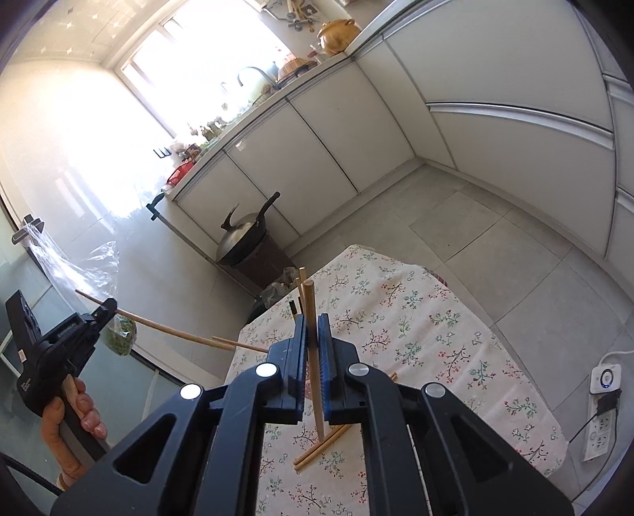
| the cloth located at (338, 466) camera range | 27.7 cm. |
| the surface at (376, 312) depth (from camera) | 46.2 cm. |
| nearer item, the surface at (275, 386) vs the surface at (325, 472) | The surface at (275, 386). |
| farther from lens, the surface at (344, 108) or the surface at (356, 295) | The surface at (344, 108). |
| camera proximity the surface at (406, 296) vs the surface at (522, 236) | The surface at (406, 296). |
